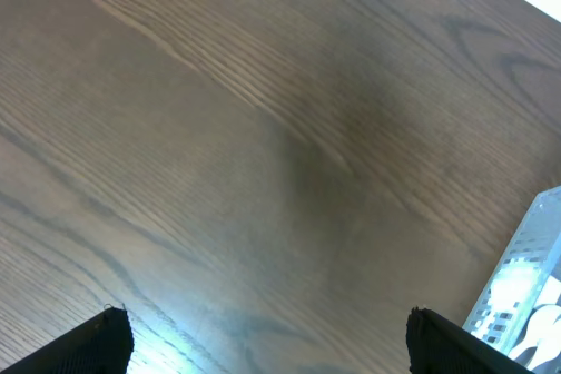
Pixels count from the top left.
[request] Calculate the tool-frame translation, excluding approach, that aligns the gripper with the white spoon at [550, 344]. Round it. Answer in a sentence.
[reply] In the tool frame, pointing the fingers straight at the white spoon at [550, 344] calls for a shift of 31cm right and 24cm down.
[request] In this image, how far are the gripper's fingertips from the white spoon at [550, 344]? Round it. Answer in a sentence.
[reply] The fingertips are 44cm from the white spoon at [550, 344].
